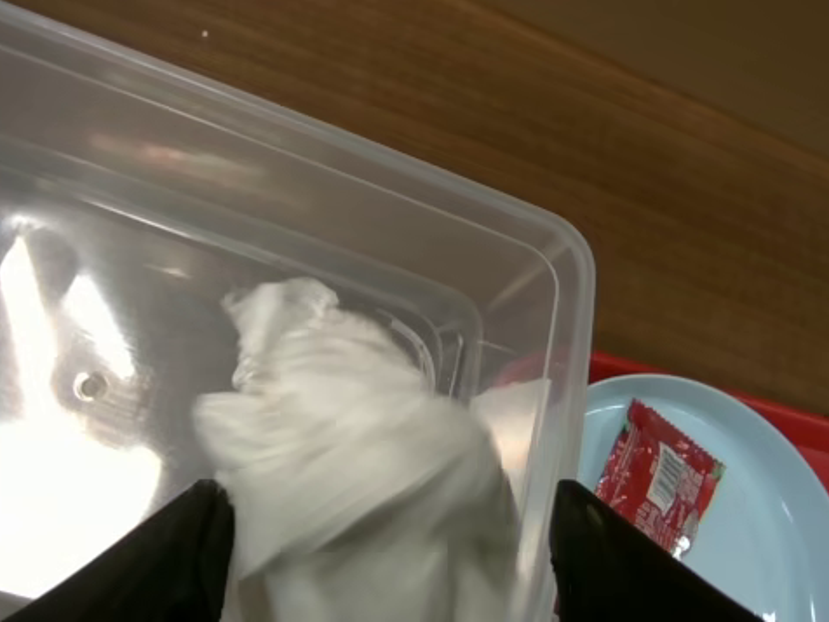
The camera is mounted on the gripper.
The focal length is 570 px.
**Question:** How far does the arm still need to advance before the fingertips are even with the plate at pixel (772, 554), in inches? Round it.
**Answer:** Approximately 5 in

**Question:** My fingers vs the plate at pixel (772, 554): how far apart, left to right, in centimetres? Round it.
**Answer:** Right by 18 cm

